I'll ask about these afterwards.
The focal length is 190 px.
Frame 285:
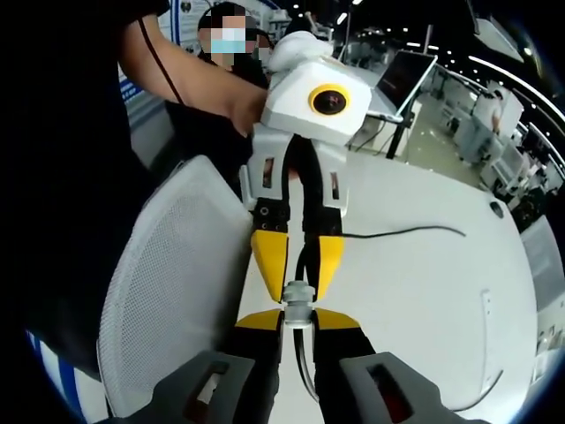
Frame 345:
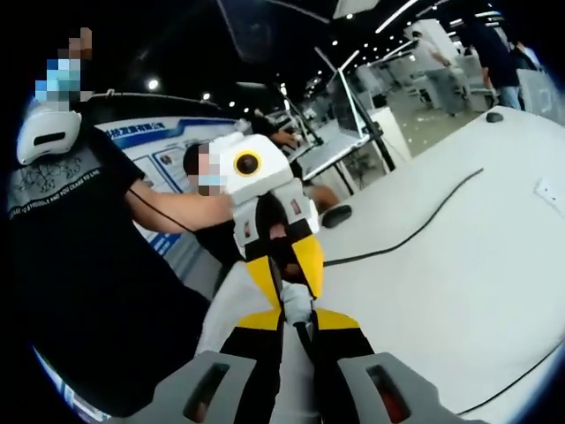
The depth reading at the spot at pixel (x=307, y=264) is 5.9 inches.
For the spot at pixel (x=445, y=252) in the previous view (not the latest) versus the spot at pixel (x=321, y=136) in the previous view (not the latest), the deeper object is the spot at pixel (x=445, y=252) in the previous view (not the latest).
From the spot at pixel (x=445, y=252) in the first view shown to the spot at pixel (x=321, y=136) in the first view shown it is 17.0 inches.
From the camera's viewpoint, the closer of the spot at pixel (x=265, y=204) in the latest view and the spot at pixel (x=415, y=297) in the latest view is the spot at pixel (x=265, y=204) in the latest view.
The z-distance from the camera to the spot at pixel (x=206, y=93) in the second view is 114.0 inches.
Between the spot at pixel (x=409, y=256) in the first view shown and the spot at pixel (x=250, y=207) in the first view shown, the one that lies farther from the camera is the spot at pixel (x=409, y=256) in the first view shown.
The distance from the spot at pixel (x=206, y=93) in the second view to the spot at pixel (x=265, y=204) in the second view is 161.7 inches.
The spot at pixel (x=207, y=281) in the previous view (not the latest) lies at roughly 11.3 inches from the camera.
